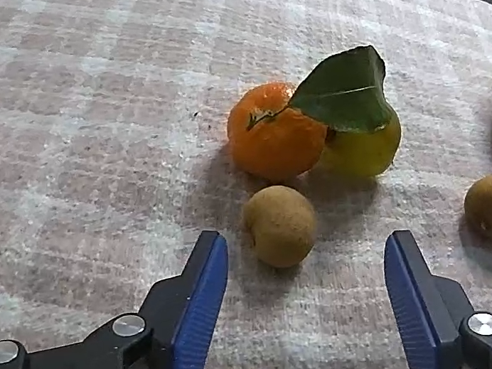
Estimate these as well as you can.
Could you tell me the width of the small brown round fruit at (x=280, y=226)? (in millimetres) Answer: 23
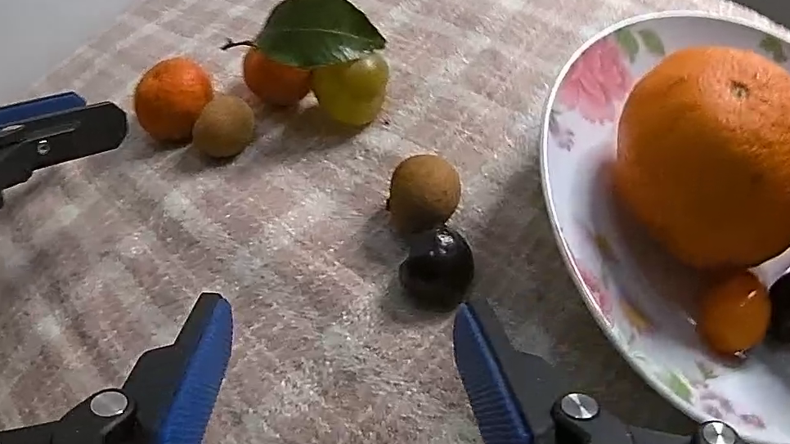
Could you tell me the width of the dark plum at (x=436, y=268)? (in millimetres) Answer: 22
